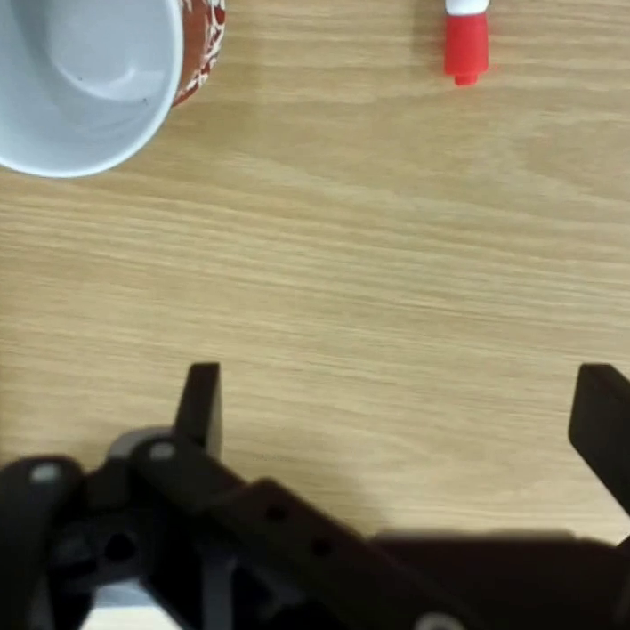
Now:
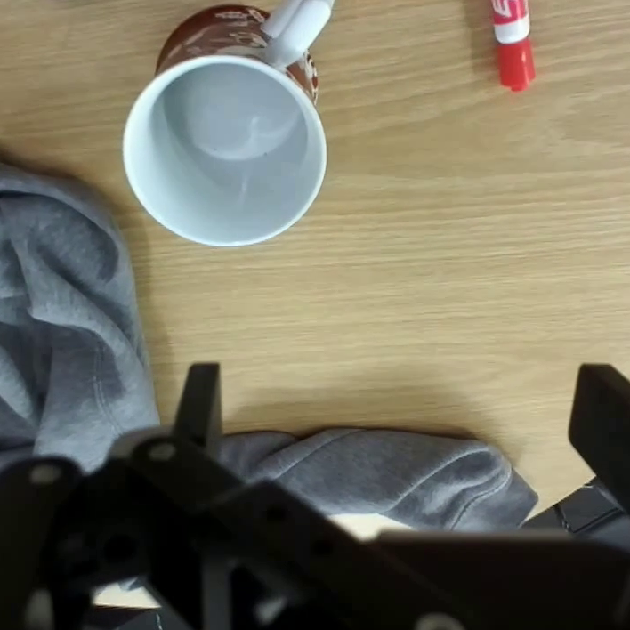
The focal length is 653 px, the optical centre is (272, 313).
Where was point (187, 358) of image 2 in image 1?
[16, 361]
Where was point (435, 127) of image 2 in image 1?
[366, 116]
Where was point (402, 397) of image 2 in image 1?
[280, 469]
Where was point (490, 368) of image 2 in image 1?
[393, 454]
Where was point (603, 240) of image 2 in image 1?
[552, 315]
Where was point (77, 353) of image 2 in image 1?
out of view
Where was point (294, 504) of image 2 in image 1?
on the gripper
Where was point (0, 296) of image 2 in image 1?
out of view
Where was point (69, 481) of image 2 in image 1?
on the gripper
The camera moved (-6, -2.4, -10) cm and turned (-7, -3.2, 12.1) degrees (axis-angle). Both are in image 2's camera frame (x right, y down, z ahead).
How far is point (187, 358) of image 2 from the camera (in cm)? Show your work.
Match in image 1: (16, 361)
Lens distortion: small
With the camera's turn undone = (16, 361) rotated by (7, 3.2, -12.1) degrees = (65, 329)
Parallax in x = 65 - 187 = -122 px
Pixels from centre = 65 - 272 = -207 px
Depth = (focal length * move right - pixels from centre * move ahead) / parallax = (653 * (-6) - (-207) * (-10)) / (-122) = (-3918 - 2070) / (-122) = -5988 / (-122) = 49.1 cm
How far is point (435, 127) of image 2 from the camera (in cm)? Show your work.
Match in image 1: (366, 116)
Lens distortion: small
With the camera's turn undone = (366, 116) rotated by (7, 3.2, -12.1) degrees = (354, 3)
Parallax in y = 3 - 127 = -124 px
Pixels from centre = 3 - 313 = -310 px
Depth = (focal length * move down - pixels from centre * move ahead) / parallax = (653 * (-2.4) - (-310) * (-10)) / (-124) = (-1567.2 - 3100) / (-124) = -4667.2 / (-124) = 37.6 cm
